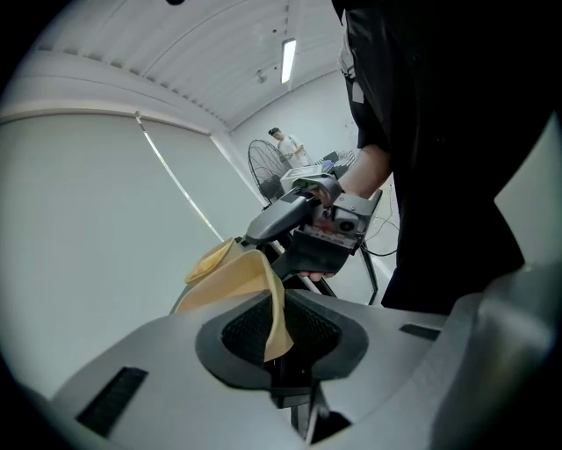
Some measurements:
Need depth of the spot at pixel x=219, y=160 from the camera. Relative to the camera, the spot at pixel x=219, y=160 sits at a depth of 2.025 m.
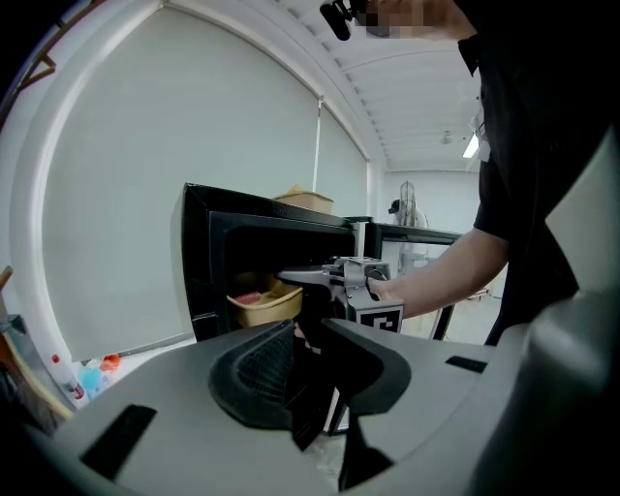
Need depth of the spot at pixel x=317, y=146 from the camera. Relative to the camera, the spot at pixel x=317, y=146 sits at a depth of 1.260 m.
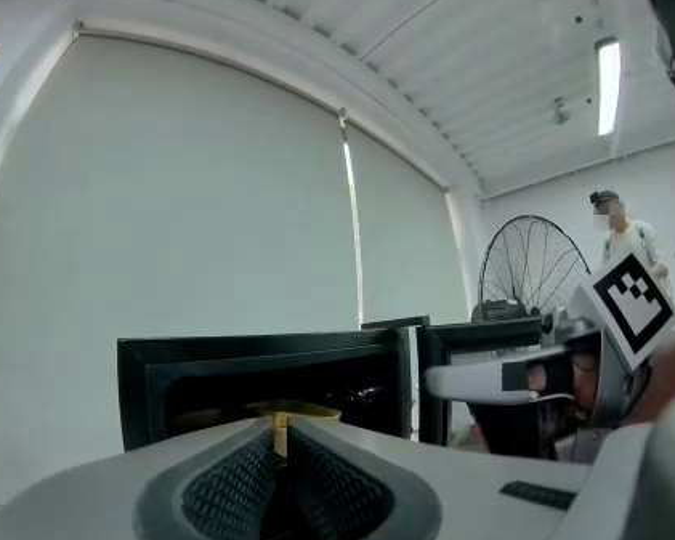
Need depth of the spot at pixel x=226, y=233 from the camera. Relative to the camera, the spot at pixel x=226, y=233 sits at a depth of 0.884 m.
